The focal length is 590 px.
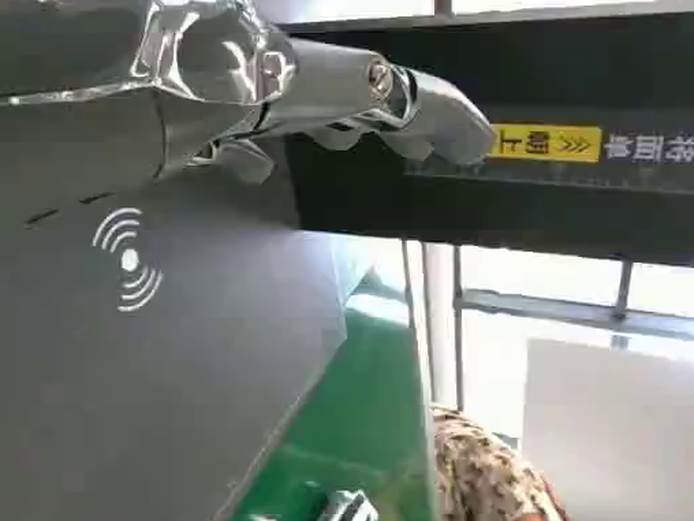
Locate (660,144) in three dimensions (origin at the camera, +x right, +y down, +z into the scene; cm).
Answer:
(17.2, -6.4, 32.1)

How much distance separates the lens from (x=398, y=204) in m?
0.404

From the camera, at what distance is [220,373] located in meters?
0.370

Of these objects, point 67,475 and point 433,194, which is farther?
point 433,194

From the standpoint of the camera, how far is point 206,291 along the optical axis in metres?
0.352

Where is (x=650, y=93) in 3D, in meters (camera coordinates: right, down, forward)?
(0.162, -0.089, 0.312)

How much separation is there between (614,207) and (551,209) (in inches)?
1.40

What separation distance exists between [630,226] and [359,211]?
0.175 meters

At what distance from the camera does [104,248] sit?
0.912ft

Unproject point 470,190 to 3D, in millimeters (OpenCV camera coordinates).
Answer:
(79, -44, 378)

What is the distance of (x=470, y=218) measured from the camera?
1.268 ft

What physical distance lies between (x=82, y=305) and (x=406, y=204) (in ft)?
0.716

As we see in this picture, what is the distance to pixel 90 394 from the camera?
275mm

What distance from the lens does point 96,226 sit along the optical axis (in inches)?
10.72

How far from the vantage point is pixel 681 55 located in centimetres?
29.8

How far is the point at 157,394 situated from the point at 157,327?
0.037 metres

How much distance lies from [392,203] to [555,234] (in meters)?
0.109

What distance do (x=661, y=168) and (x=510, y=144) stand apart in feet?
0.277

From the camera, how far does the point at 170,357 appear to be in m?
0.326

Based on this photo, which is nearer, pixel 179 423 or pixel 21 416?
pixel 21 416
